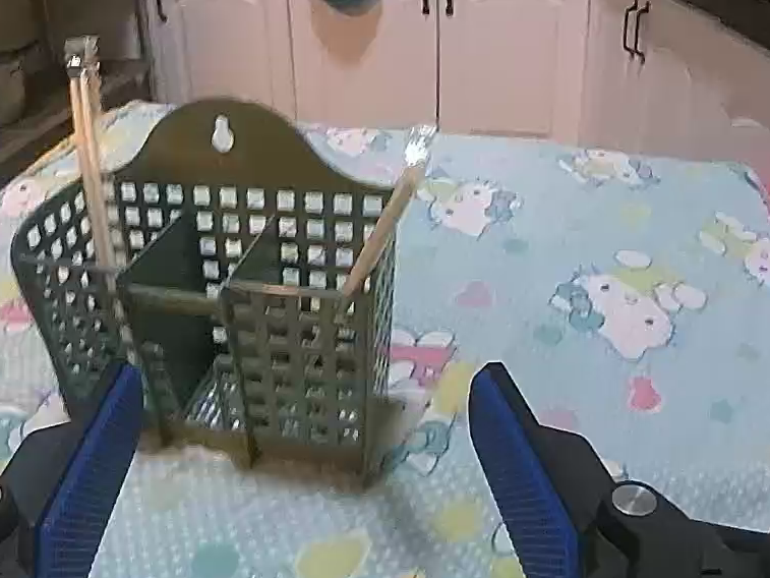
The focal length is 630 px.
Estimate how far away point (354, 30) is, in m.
1.629
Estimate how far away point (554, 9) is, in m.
1.477
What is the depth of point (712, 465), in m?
0.249
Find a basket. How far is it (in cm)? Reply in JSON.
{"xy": [297, 383], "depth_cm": 26.6}
